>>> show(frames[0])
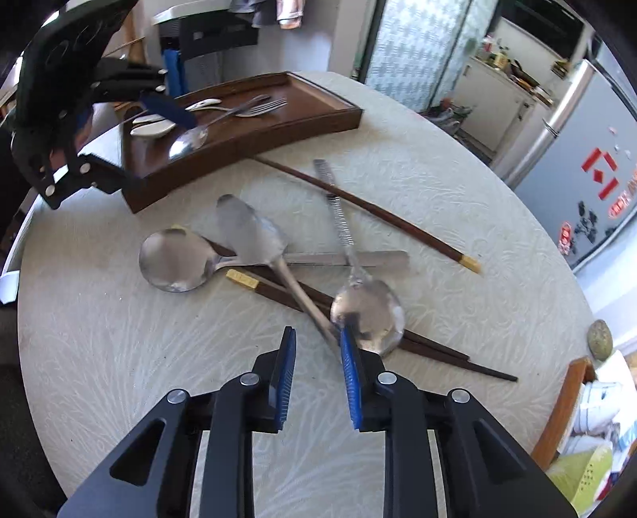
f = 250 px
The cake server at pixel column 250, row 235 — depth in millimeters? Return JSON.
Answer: {"result_mm": 169}
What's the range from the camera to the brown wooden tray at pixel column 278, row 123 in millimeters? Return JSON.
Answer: {"result_mm": 210}
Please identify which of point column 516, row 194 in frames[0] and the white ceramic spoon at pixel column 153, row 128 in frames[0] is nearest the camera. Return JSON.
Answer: {"result": "white ceramic spoon at pixel column 153, row 128 in frames[0]"}
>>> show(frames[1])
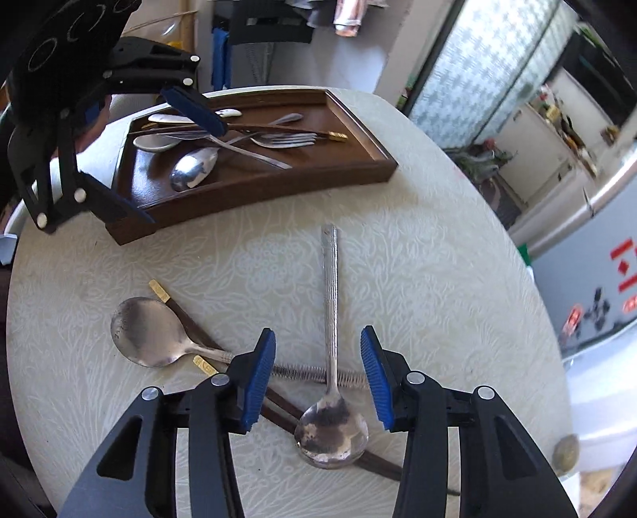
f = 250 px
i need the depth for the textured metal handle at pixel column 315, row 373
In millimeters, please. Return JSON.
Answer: {"result_mm": 151}
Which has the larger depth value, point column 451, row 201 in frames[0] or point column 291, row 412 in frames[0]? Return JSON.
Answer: {"result": "point column 451, row 201 in frames[0]"}
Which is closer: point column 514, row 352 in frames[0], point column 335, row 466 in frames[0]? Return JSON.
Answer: {"result": "point column 335, row 466 in frames[0]"}
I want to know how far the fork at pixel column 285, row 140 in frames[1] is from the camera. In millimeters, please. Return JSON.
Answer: {"result_mm": 221}
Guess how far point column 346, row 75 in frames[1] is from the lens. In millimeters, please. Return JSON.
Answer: {"result_mm": 610}
